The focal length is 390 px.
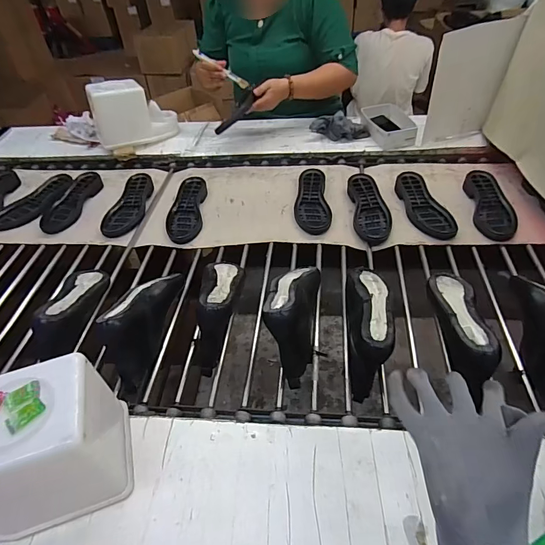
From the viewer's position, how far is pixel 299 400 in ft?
2.62

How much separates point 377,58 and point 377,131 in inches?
49.64

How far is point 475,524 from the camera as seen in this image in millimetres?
301

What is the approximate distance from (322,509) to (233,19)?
1410mm

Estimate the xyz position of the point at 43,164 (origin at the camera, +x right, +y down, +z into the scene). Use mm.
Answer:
(-757, -356, 1277)

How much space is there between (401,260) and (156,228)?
1.954 ft

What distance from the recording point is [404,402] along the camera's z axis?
0.39 m

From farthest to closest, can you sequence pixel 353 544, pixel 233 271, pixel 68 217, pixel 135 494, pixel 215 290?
pixel 68 217 > pixel 233 271 > pixel 215 290 > pixel 135 494 > pixel 353 544

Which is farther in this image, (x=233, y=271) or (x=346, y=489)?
(x=233, y=271)

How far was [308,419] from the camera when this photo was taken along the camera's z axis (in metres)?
0.61

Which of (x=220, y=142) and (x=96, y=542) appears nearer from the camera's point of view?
(x=96, y=542)

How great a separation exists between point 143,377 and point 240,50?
43.92 inches

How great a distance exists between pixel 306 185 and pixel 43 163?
889 millimetres

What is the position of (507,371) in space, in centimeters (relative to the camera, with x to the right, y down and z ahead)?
(39.7, 16.8, 65.6)

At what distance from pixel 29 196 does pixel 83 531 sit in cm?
94.8

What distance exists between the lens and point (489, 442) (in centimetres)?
33.0

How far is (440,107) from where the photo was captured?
3.619ft

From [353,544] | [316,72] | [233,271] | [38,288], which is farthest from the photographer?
[316,72]

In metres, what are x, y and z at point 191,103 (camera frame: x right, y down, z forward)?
(-0.546, -1.139, 2.602)

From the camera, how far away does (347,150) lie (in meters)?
1.18

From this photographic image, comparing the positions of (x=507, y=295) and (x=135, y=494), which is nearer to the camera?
(x=135, y=494)

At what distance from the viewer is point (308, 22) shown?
3.918 ft

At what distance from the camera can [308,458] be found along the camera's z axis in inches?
21.03
